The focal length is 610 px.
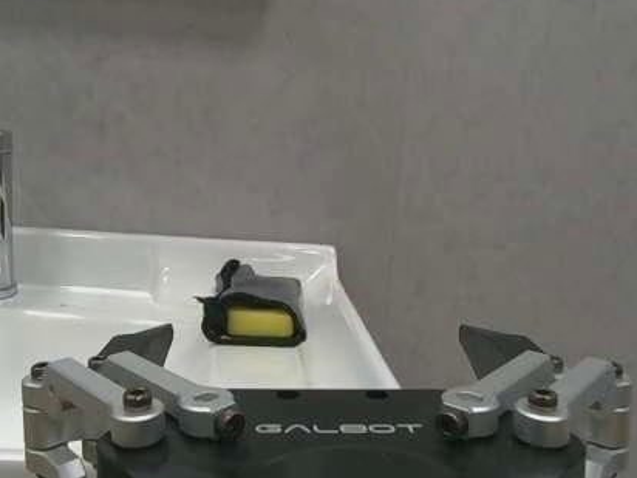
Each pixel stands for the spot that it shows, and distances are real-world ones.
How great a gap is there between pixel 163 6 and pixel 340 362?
487 millimetres

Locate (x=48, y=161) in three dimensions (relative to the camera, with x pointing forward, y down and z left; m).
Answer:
(0.731, -0.097, 0.338)

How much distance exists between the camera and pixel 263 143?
759 mm

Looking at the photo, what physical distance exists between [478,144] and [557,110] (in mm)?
114

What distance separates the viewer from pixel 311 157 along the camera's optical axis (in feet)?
2.52

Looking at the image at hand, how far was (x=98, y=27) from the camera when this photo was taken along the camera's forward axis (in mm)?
710

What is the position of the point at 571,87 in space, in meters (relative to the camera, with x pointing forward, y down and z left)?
(0.791, -0.199, -0.329)

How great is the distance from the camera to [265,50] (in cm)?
73.9

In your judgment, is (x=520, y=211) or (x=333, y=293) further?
(x=520, y=211)

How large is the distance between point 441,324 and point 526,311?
0.386 feet

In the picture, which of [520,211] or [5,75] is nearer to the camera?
[5,75]

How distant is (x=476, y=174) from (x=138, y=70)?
1.487ft

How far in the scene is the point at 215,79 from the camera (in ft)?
2.42

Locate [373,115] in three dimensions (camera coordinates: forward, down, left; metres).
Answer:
(0.769, -0.159, -0.069)

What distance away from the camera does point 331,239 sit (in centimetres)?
79.1

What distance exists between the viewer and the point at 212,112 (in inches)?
29.32

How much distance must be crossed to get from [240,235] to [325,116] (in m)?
0.19

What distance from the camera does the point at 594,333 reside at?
853mm

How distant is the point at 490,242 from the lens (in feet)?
2.67

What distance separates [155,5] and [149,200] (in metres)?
0.24

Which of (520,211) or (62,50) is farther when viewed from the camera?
(520,211)
